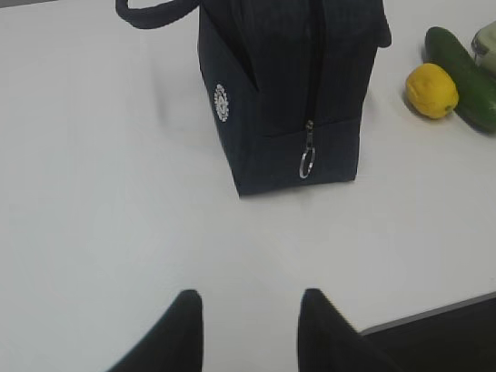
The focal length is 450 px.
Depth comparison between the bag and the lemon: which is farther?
lemon
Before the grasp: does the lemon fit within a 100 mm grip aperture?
yes
